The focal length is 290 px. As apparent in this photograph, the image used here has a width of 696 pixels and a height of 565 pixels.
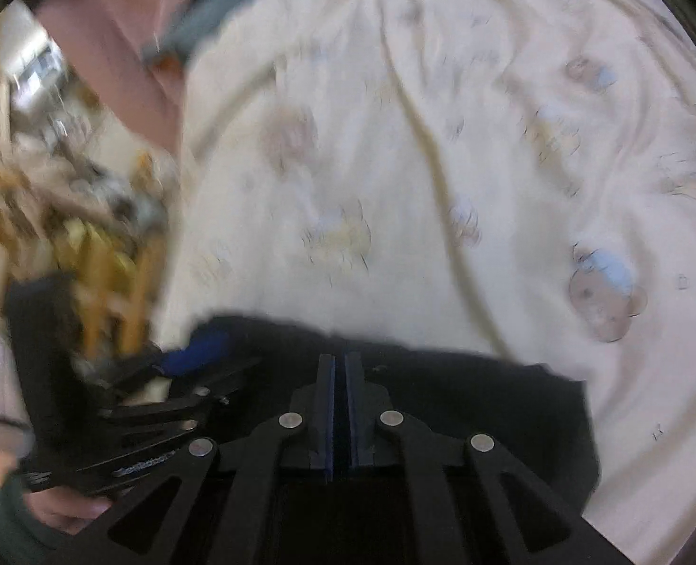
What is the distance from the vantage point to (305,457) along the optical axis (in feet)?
0.229

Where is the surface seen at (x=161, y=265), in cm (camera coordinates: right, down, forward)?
(-97.7, -9.6, 130.7)

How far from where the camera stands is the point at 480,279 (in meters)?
0.158

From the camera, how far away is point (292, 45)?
0.329 meters

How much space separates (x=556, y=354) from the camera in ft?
0.410

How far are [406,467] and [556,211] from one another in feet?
0.546

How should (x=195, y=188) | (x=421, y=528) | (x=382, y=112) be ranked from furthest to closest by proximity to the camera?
(x=195, y=188), (x=382, y=112), (x=421, y=528)

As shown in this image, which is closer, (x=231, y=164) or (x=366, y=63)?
(x=366, y=63)

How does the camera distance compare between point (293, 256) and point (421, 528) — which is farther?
point (293, 256)

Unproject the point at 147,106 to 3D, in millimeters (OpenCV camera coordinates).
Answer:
(-506, -456, 510)

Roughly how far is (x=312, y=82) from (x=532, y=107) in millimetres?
253

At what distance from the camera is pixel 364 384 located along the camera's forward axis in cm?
10.3

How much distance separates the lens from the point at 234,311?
9.97 inches

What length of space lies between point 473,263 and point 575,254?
6.6 centimetres

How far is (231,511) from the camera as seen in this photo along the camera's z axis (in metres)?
0.045

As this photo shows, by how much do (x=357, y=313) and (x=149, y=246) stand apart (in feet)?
5.015

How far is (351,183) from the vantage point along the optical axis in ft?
0.742

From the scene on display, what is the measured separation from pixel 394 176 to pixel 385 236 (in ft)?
0.161

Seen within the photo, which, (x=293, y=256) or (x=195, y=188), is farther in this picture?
(x=195, y=188)

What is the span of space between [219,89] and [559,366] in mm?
483

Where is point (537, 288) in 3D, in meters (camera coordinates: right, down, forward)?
(0.107, 0.003, 0.139)

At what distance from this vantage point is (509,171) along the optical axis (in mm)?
164

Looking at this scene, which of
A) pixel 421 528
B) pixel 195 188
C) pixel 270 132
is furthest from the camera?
pixel 195 188
